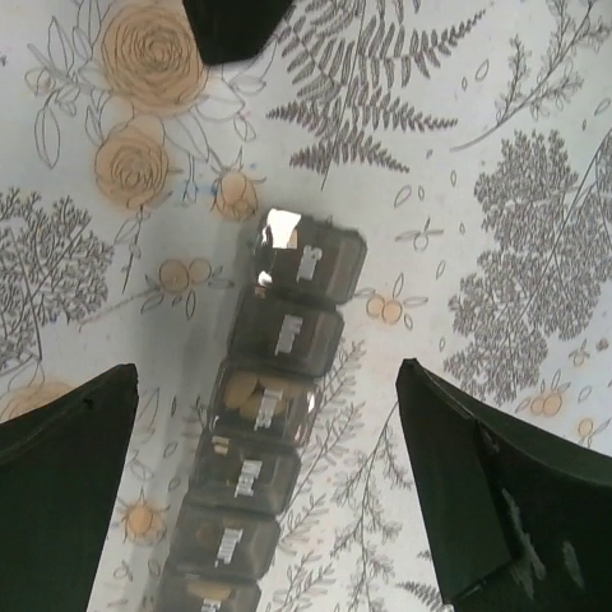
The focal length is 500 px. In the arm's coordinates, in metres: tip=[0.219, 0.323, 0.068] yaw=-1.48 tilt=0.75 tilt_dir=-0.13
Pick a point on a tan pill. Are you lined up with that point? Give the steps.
Tan pill: pixel (241, 385)
Where the gripper would land if lowered straight down: (250, 352)
Offset right in the picture ≈ -0.003 m
Offset up in the picture ≈ -0.012 m
Picture right, in the arm's axes = (cos(yaw), sin(yaw)) = (cos(-1.48), sin(-1.48)) = (0.091, -0.996)
Picture up, in the arm's axes = (-sin(yaw), cos(yaw)) = (0.996, 0.091)
Move = offset right × picture right + offset up × picture up = -0.003 × (0.091, -0.996) + (-0.012) × (0.996, 0.091) = (-0.012, 0.002) m
Goal = tip + move = (0.219, 0.323) + (-0.012, 0.002) = (0.207, 0.325) m
Length of the move = √((-0.012)² + 0.002²) = 0.012 m
Lined up (within 0.02 m)? 0.012 < 0.02, so yes
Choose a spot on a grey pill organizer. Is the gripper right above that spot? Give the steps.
Grey pill organizer: pixel (306, 260)
Where the gripper would land if lowered straight down: (250, 352)
Offset right in the picture ≈ 0.020 m
Offset up in the picture ≈ 0.033 m
Picture right, in the arm's axes = (cos(yaw), sin(yaw)) = (cos(-1.48), sin(-1.48)) = (0.091, -0.996)
Picture up, in the arm's axes = (-sin(yaw), cos(yaw)) = (0.996, 0.091)
Move = offset right × picture right + offset up × picture up = 0.020 × (0.091, -0.996) + 0.033 × (0.996, 0.091) = (0.035, -0.017) m
Goal = tip + move = (0.219, 0.323) + (0.035, -0.017) = (0.254, 0.306) m
Length of the move = √(0.035² + (-0.017)²) = 0.039 m
Lined up (within 0.02 m)? 0.039 ≥ 0.02, so no
